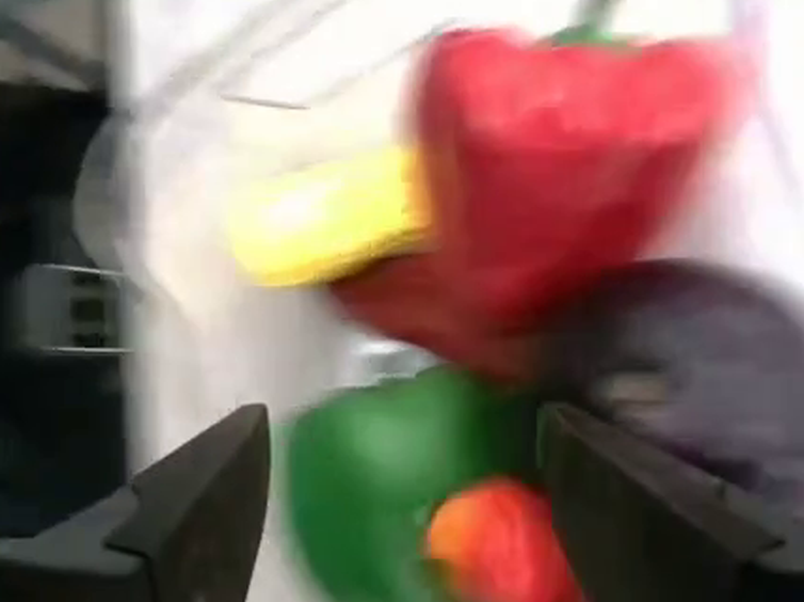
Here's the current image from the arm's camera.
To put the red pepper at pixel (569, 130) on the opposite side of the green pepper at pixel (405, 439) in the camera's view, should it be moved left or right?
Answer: Left.
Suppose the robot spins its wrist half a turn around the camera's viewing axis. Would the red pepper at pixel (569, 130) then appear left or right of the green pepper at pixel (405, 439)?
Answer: Left.
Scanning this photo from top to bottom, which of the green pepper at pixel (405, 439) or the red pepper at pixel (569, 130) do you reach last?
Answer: The green pepper.
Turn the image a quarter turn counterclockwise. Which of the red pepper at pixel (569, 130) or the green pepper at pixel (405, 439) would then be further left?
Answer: The red pepper.
